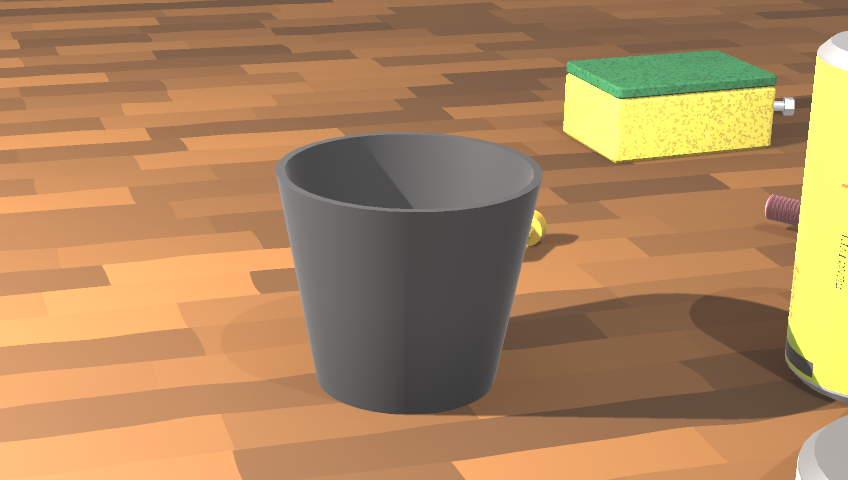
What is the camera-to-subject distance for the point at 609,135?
813 millimetres

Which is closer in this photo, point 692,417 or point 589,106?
point 692,417

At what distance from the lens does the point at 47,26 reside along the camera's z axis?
1.09 m

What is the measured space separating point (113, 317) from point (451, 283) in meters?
0.16

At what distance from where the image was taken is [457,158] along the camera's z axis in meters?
0.58

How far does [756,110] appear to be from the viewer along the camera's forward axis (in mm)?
833

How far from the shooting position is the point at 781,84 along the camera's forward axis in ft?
3.21

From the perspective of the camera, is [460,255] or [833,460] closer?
[833,460]

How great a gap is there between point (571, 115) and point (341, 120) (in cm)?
12.9

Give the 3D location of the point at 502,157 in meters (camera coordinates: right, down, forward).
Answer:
(0.028, -0.030, 0.564)

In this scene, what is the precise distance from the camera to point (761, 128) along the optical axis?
0.84 meters

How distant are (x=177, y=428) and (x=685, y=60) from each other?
0.43 metres

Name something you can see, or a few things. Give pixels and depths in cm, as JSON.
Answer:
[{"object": "sponge", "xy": [668, 105], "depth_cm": 81.2}]

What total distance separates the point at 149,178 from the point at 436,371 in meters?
0.29

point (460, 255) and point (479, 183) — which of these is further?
point (479, 183)

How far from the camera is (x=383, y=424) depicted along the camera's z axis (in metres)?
0.53

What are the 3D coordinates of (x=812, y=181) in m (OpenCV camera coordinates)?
(0.134, -0.020, 0.541)

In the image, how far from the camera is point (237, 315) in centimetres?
61.3
